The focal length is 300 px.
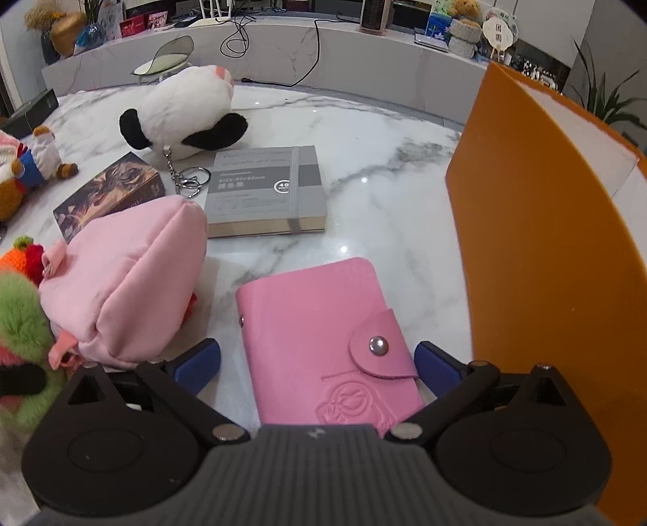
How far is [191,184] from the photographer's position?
219 millimetres

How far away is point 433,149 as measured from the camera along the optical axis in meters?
0.271

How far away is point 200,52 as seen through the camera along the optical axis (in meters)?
1.104

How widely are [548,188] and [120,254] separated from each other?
0.192m

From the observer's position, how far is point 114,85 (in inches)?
51.15

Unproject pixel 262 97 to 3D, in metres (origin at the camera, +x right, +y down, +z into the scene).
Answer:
(-0.065, -0.205, 0.309)

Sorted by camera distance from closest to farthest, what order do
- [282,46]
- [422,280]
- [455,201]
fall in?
1. [422,280]
2. [455,201]
3. [282,46]

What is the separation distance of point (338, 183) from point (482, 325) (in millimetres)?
147

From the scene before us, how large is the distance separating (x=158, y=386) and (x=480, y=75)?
1.382 meters

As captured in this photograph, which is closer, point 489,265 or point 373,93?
point 489,265

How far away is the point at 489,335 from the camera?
0.145 metres

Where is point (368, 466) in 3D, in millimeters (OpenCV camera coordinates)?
(9, 35, 46)

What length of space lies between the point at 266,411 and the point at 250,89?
14.00 inches

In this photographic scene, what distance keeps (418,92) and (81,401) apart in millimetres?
1386

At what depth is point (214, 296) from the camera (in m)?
0.169

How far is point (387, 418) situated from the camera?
119mm

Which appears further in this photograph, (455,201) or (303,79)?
(303,79)

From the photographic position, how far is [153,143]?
0.203 metres

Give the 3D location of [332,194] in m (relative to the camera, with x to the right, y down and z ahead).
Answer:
(0.011, -0.059, 0.222)

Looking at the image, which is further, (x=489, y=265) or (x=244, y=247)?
(x=244, y=247)

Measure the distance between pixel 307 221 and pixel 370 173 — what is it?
0.281 ft

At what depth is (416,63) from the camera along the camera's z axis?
0.970 m

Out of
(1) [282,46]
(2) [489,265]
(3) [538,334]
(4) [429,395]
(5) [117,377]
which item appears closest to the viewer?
(5) [117,377]
